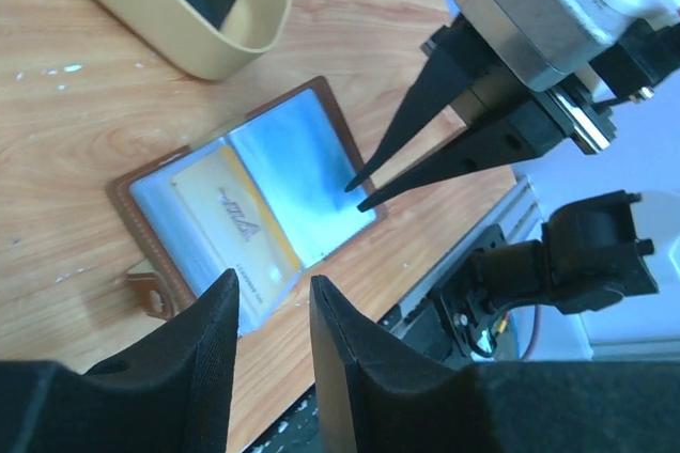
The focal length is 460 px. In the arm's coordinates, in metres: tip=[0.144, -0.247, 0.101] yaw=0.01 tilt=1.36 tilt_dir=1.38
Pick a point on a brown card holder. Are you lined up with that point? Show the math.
Brown card holder: at (157, 281)
Spot straight below the gripper: (136, 325)
Error right in the image ≈ 0.004 m
Error up in the image ≈ 0.021 m
Image right, in the arm's axes = (cos(yaw), sin(yaw)) = (cos(0.01), sin(0.01)) = (1.000, 0.010)
Image up, in the arm's axes = (-sin(yaw), cos(yaw)) = (-0.010, 1.000)
Move = error right × image right + error up × image up = 0.004 × (1.000, 0.010) + 0.021 × (-0.010, 1.000) = (0.004, 0.021) m
New position = tip + move = (0.144, -0.247) + (0.004, 0.021) = (0.148, -0.226) m
Length of the move = √(0.004² + 0.021²) = 0.021 m
Lined up (within 0.02 m)? 0.021 ≥ 0.02, so no
